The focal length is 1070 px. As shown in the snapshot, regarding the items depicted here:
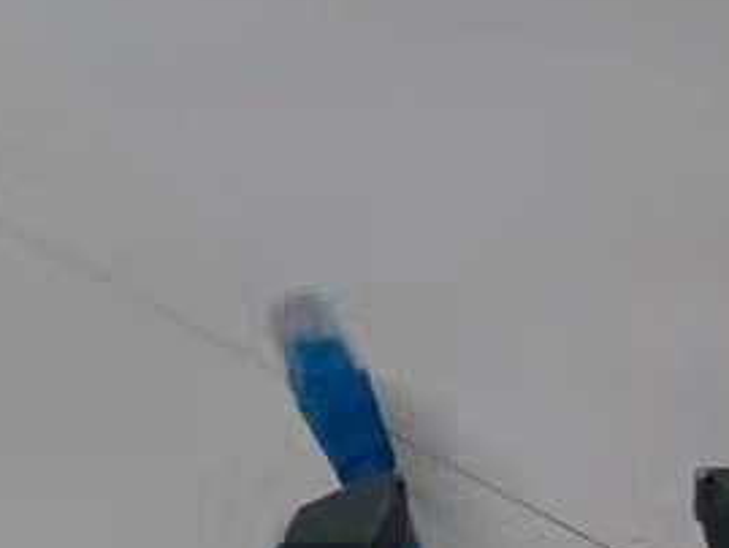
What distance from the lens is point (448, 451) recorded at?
18.9 cm

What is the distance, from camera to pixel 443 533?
0.175 m

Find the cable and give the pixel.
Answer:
[331, 389]

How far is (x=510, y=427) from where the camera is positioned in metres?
0.194

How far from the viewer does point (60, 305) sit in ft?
0.746

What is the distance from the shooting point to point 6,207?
0.253 metres

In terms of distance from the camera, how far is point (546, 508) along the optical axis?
17.9 centimetres

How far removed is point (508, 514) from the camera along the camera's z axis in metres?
0.178
